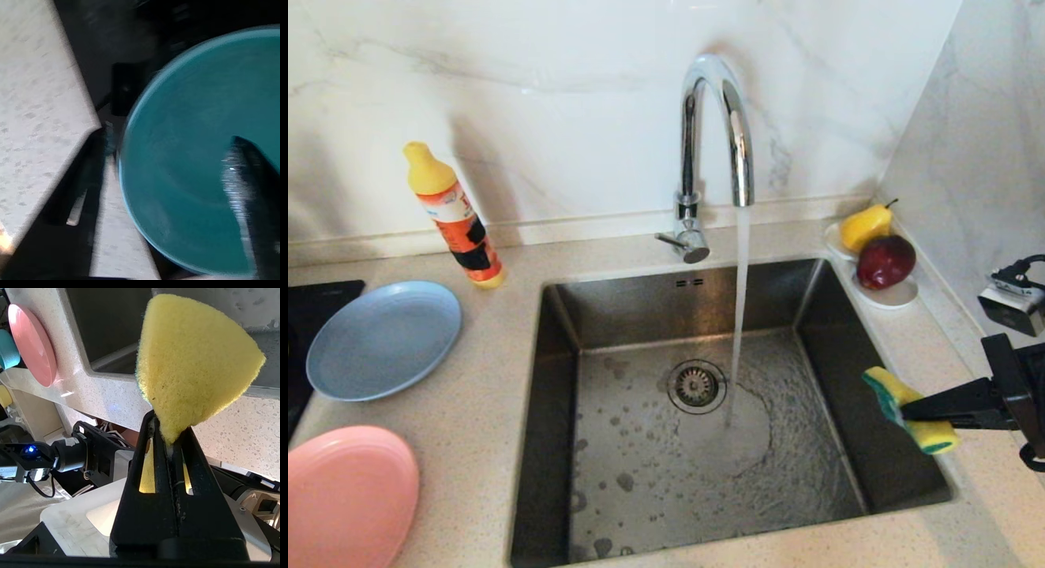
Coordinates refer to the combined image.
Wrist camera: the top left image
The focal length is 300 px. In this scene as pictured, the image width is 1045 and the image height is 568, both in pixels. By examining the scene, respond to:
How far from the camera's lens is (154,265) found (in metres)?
0.251

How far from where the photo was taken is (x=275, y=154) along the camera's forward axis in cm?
18.3

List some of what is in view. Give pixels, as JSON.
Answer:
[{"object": "teal bowl", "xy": [262, 143]}]

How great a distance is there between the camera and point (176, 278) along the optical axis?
0.249 metres

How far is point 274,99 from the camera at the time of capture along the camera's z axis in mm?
172
